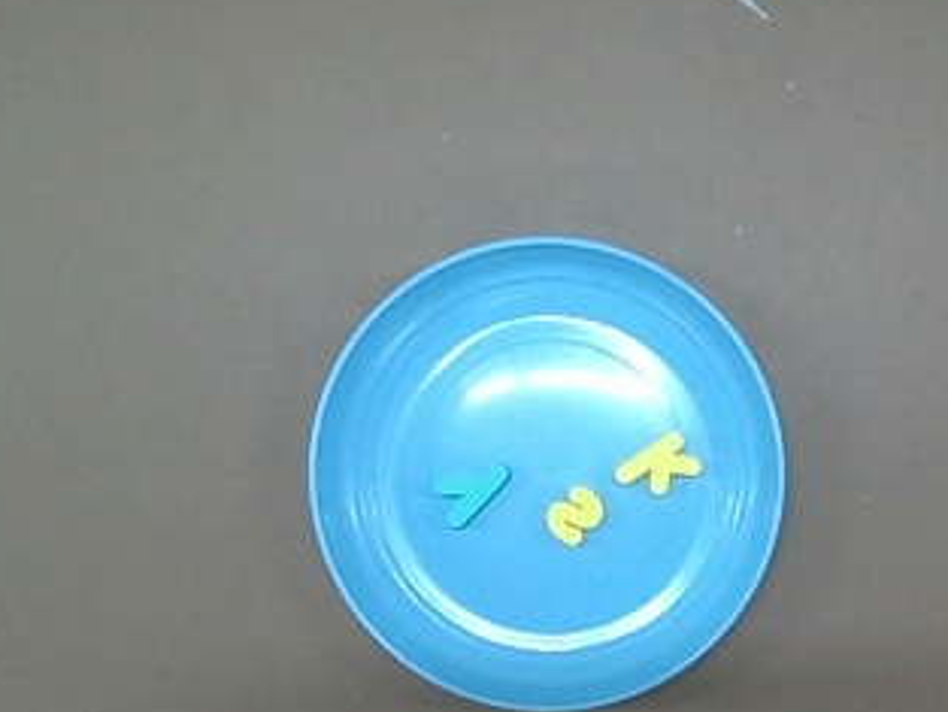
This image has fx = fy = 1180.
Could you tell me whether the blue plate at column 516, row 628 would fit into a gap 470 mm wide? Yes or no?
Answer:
Yes.
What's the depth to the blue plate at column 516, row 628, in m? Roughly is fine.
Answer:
0.50 m.
